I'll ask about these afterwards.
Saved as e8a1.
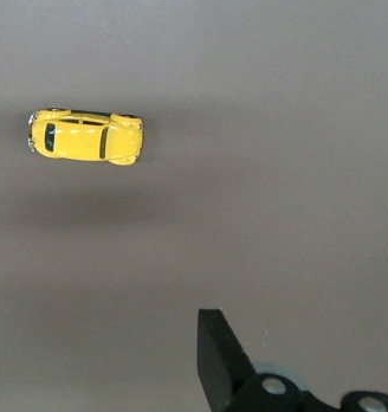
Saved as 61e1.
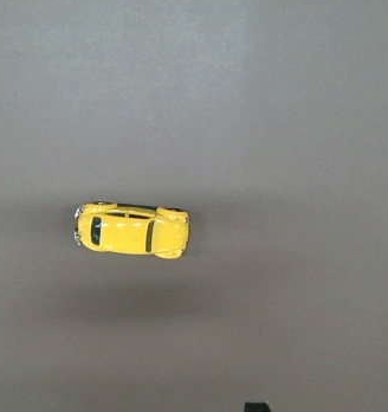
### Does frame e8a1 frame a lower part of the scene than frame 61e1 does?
Yes

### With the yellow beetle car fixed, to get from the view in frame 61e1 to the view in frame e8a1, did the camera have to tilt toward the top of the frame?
No

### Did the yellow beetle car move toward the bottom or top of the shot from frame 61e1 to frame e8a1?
Top

